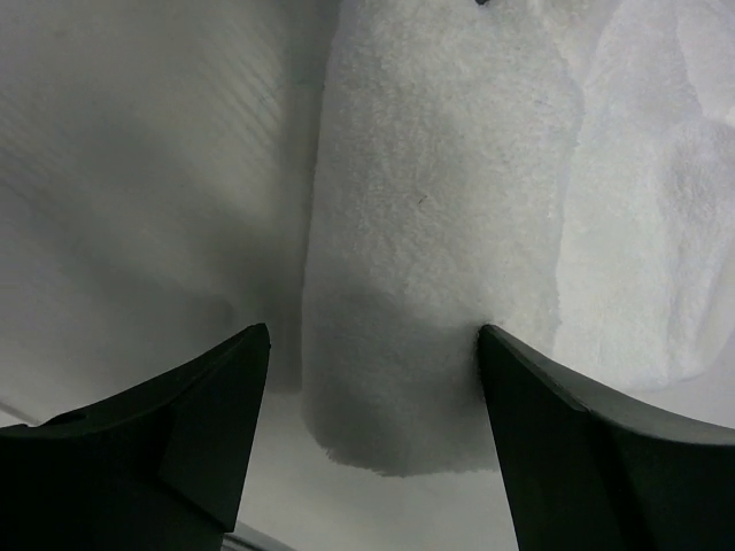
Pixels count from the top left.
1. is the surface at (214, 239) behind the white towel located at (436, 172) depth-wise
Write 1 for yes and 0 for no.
1
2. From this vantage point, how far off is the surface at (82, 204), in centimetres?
Roughly 14.9 cm.
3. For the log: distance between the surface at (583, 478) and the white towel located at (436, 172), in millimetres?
Roughly 98 mm.
